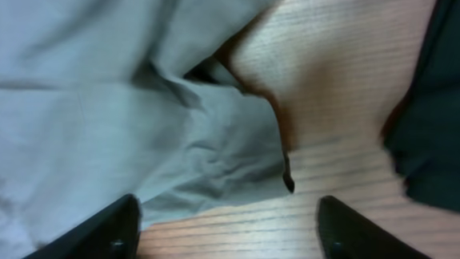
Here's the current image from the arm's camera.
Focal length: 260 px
Q: How much left-right adjustment before the fingers are lined up with the grey cloth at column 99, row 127? Round it.
A: Left by 11 centimetres.
Q: How far ahead of your fingertips is the grey cloth, counting only the way the gripper faces? Round it.
A: Roughly 12 centimetres.
